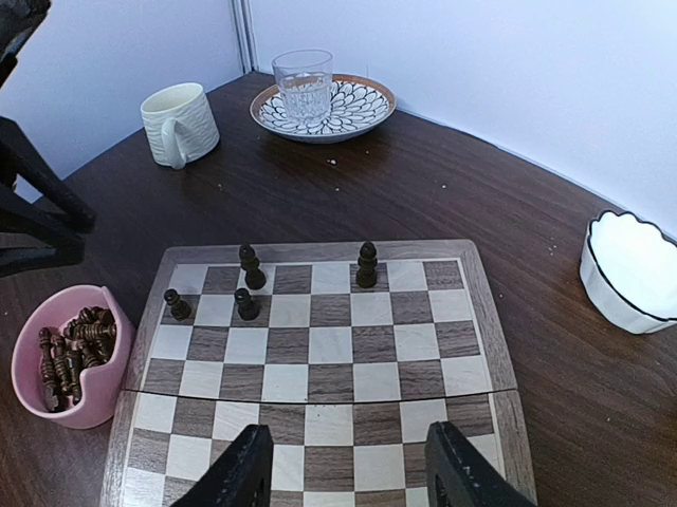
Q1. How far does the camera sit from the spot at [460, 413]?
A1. approx. 20.9 cm

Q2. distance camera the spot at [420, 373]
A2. approx. 23.0 cm

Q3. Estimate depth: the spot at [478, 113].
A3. approx. 47.8 cm

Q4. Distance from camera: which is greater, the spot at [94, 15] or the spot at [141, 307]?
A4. the spot at [94, 15]

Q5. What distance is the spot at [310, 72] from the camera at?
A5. approx. 42.2 cm

